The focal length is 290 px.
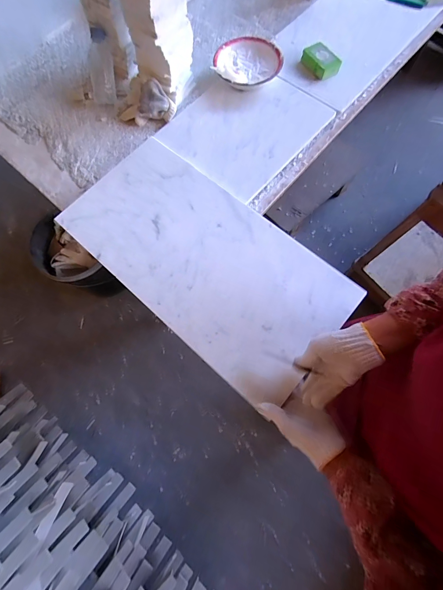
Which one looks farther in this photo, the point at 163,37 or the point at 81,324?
the point at 81,324

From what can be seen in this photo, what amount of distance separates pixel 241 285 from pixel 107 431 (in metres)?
1.093

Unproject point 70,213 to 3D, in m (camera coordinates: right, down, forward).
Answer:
(-0.337, -0.183, 0.637)

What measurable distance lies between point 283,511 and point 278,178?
124.1 centimetres

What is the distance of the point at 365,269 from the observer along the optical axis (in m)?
1.290

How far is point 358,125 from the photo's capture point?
5.361 ft

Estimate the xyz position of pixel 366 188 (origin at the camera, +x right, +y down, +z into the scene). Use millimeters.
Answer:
(816, -603, 1609)

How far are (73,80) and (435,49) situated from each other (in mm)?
2336

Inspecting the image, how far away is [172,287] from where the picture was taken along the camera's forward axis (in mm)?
598

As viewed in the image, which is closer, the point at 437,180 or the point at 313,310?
the point at 313,310

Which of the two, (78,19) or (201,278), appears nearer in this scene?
(201,278)

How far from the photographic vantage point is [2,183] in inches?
68.65

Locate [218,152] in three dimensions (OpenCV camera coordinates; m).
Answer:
(-0.008, -0.346, 0.683)

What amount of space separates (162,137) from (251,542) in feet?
4.750

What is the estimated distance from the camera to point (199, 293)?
593 mm

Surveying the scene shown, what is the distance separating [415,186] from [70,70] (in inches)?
70.45

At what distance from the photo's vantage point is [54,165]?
71.6 cm

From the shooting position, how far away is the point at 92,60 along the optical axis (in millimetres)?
717

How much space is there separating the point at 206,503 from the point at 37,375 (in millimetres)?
920

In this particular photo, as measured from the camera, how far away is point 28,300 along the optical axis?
57.33 inches

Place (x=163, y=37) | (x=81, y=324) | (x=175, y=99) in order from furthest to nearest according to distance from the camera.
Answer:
1. (x=81, y=324)
2. (x=175, y=99)
3. (x=163, y=37)

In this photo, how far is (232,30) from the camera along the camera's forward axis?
2.801 ft

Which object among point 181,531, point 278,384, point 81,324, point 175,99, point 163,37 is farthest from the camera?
point 81,324
